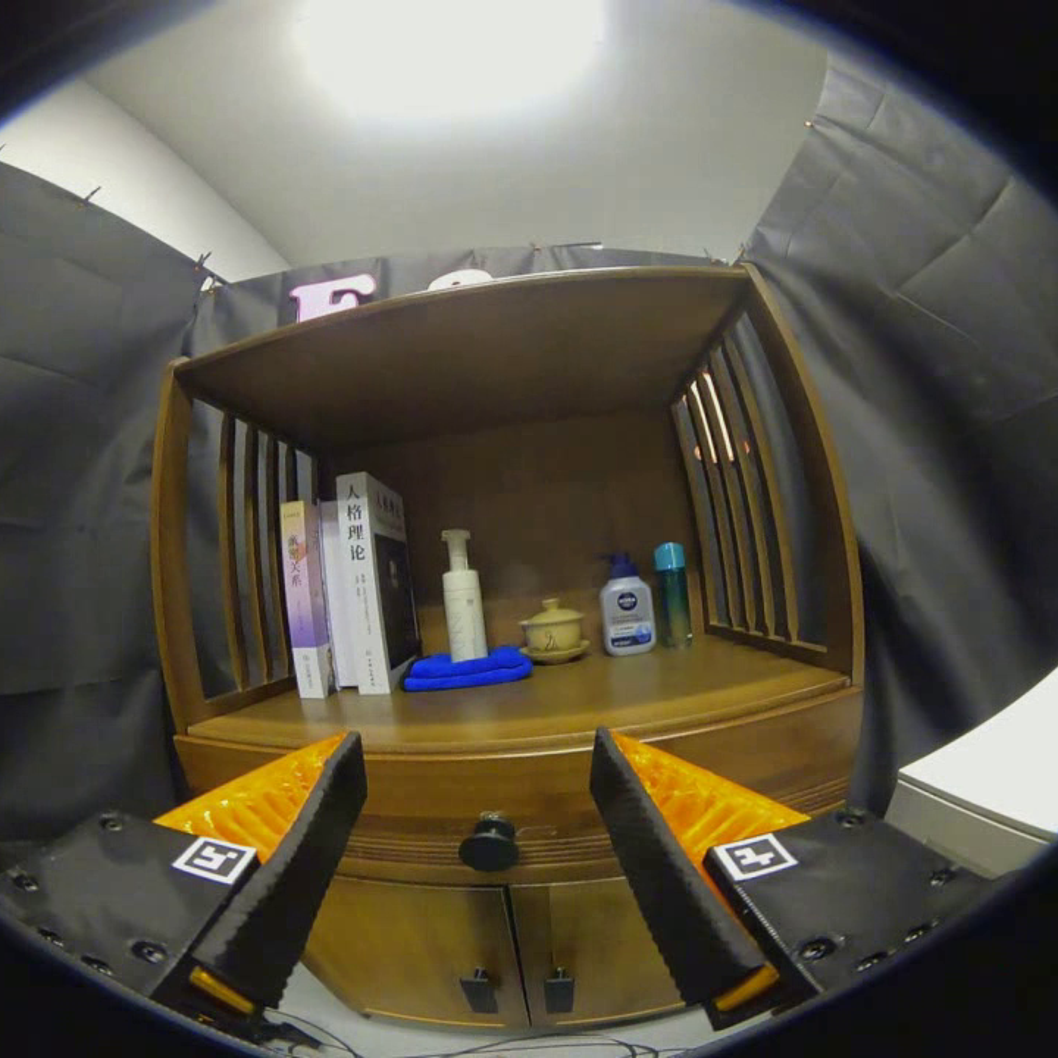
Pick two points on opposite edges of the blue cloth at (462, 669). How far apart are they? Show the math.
Real size ~ 12.7 cm
Opposite edges: (406, 676), (530, 661)
Apparent size = sqrt((530 - 406)**2 + (676 - 661)**2) = 125 px
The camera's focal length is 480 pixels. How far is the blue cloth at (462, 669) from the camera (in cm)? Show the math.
Distance = focal length * real size / apparent size = 480 * 12.7 / 125 = 48.8 cm
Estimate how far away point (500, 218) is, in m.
1.56
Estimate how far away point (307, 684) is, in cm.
44.6
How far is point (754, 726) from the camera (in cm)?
24.3
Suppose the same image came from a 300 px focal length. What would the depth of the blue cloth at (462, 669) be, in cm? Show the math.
Distance = focal length * real size / apparent size = 300 * 12.7 / 125 = 30.5 cm
